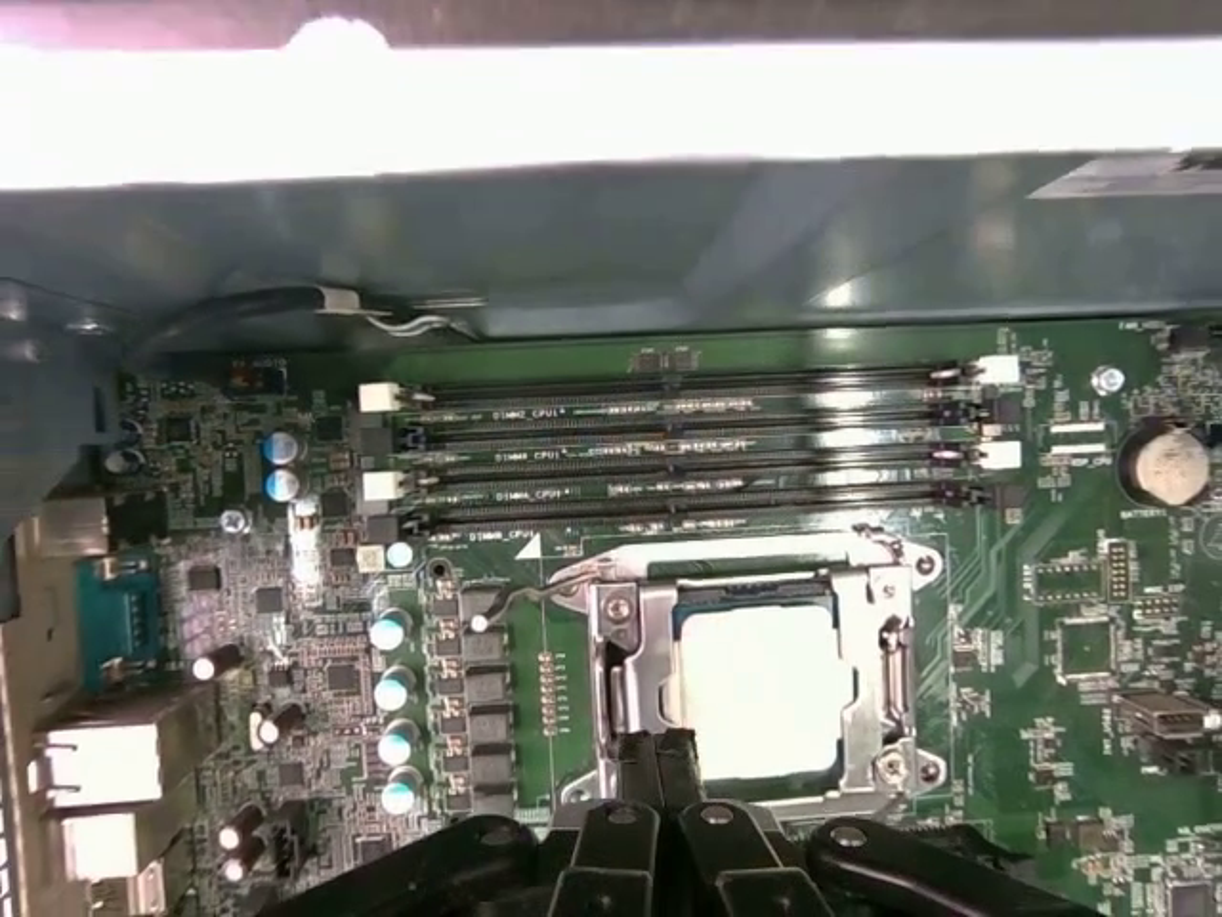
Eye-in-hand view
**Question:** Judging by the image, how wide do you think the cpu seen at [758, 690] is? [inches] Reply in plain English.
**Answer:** Probably around 1.8 in.

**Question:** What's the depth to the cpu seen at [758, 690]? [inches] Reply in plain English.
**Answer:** Approximately 7.6 in.

